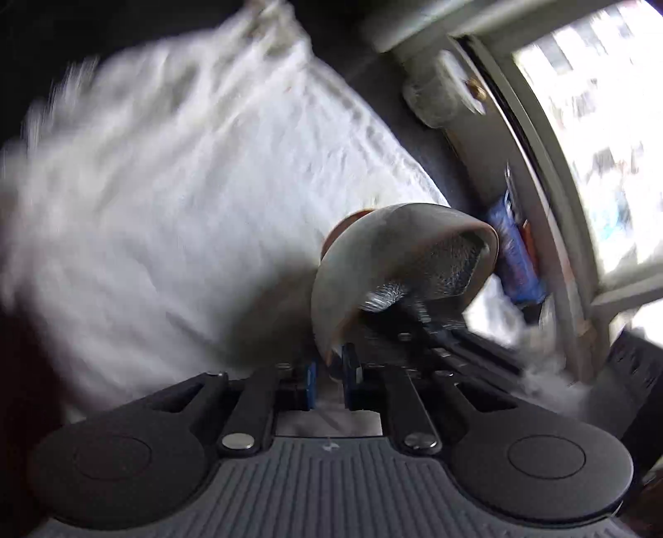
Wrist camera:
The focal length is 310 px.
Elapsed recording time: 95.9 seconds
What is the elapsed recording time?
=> 95.9 seconds
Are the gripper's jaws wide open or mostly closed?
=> Mostly closed
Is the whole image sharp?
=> No, parts of it are blurred, especially toward the left side.
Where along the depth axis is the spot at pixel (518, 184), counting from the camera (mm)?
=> 415
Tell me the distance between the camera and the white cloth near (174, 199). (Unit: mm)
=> 141
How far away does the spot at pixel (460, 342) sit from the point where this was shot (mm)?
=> 171
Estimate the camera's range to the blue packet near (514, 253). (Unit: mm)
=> 376
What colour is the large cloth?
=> The large cloth is white.
